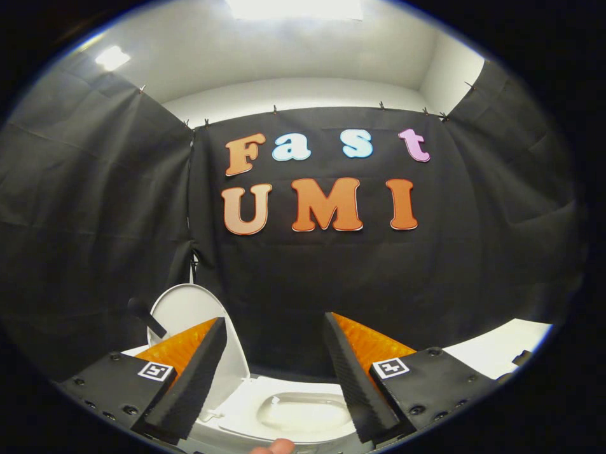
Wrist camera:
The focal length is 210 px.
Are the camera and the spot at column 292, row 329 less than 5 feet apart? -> yes
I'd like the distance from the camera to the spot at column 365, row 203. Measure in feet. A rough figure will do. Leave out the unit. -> 4
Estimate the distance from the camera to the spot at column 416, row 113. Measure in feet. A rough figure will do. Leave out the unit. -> 4
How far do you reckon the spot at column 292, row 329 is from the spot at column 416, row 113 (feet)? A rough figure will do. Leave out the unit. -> 7
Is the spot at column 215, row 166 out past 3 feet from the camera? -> yes
